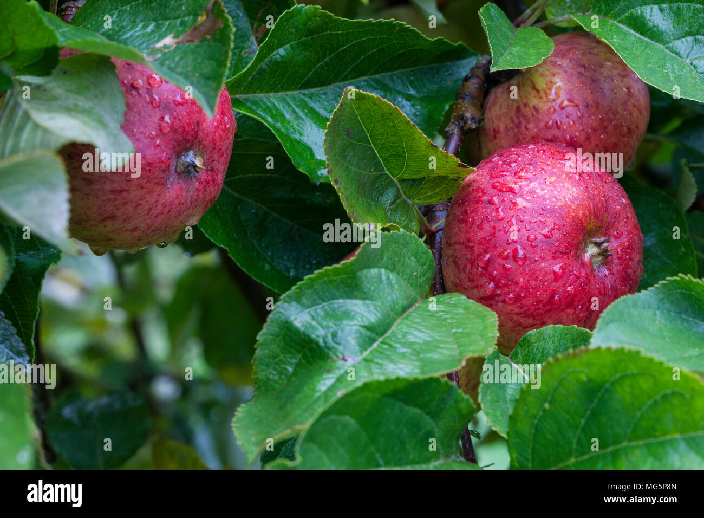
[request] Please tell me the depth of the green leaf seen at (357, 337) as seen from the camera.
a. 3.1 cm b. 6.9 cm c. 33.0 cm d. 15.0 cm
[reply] c. 33.0 cm
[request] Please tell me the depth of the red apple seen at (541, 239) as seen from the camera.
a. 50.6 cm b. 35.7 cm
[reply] b. 35.7 cm
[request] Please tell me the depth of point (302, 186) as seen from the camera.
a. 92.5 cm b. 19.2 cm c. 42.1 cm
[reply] c. 42.1 cm
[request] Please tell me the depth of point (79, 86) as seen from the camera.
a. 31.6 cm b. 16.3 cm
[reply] a. 31.6 cm
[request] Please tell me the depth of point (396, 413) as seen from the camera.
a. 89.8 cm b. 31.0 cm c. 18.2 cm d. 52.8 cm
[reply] b. 31.0 cm
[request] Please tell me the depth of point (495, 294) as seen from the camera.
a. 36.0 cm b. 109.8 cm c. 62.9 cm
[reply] a. 36.0 cm
